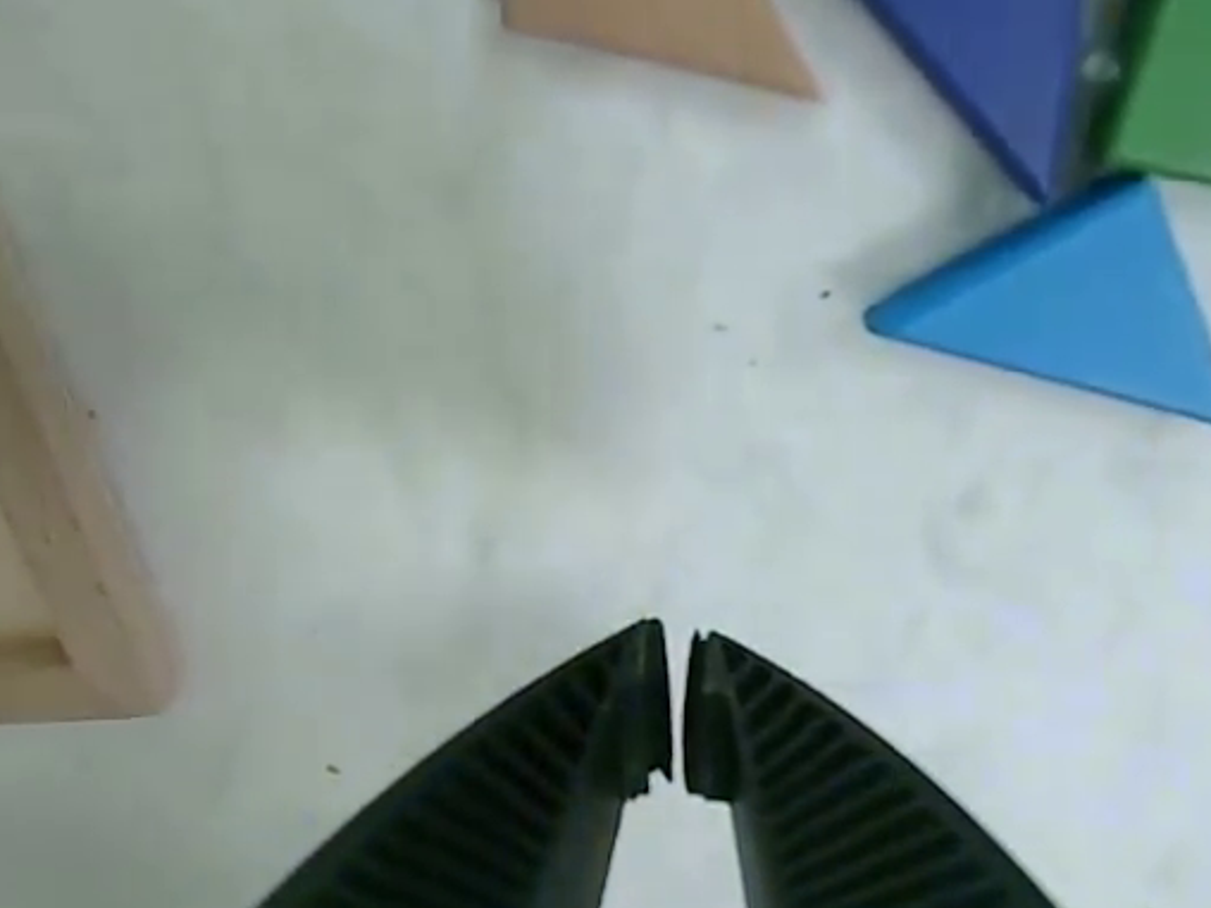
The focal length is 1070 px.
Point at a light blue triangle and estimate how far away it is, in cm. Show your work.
Position in the image: (1085, 313)
Edge pixels: (1048, 379), (1100, 183)
Span in the image = sqrt((1100 - 1048)^2 + (379 - 183)^2) = 203 px
True span: about 2.3 cm
Depth = focal length * true span / span in the image = 1070 * 2.3 / 203 = 12.1 cm
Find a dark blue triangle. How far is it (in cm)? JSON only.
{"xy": [978, 22], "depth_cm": 11.3}
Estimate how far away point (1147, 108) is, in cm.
11.4
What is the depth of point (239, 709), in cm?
16.8
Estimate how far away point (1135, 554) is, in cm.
15.0
